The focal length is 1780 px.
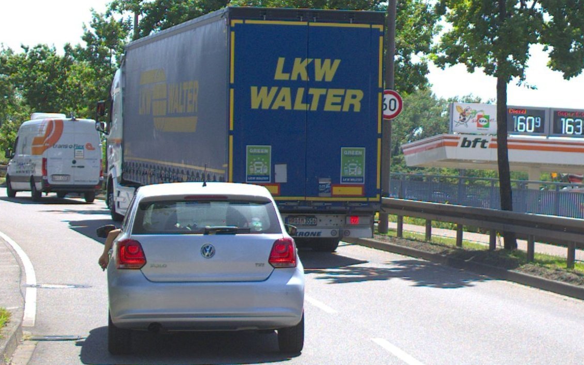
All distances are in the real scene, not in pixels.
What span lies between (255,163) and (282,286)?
45.2 ft

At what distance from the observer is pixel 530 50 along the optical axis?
27.6 metres

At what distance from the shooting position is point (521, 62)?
1107 inches

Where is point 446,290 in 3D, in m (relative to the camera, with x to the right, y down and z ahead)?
(1.97, 1.37, 22.62)

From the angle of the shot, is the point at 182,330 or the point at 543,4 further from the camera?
the point at 543,4

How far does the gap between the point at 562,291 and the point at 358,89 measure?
6843mm

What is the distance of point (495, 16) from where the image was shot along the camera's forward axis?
94.1 feet

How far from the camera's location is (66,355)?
15.1m

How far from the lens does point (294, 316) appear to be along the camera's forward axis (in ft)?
47.0

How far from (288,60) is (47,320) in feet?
34.5

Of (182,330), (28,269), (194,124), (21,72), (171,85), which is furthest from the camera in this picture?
(21,72)

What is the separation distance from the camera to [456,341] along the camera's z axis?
1649 cm

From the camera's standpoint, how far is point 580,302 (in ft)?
68.5

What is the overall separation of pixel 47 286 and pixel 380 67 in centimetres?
786

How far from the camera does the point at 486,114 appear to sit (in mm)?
60556

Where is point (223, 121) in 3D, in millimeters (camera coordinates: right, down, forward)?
(-1167, -1031, 30139)

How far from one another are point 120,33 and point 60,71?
11.7 meters

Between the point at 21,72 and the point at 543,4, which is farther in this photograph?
the point at 21,72

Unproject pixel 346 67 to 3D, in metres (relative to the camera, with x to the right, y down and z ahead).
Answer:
(0.87, -1.83, 28.32)

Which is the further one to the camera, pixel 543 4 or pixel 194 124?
pixel 194 124

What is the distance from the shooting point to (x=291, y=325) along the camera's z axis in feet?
46.8

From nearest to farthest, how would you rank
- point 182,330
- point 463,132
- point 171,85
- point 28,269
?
1. point 182,330
2. point 28,269
3. point 171,85
4. point 463,132

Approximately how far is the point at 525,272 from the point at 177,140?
12568 mm
